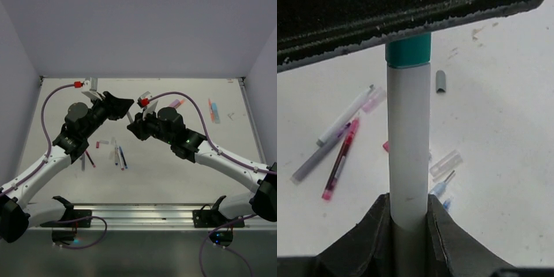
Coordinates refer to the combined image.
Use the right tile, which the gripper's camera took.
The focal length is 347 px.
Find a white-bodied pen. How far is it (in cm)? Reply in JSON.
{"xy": [409, 142], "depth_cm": 10.1}
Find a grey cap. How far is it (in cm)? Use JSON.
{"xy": [440, 82], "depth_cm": 45.4}
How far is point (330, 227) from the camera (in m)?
0.41
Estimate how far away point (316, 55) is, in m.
0.06
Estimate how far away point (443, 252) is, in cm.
8.4
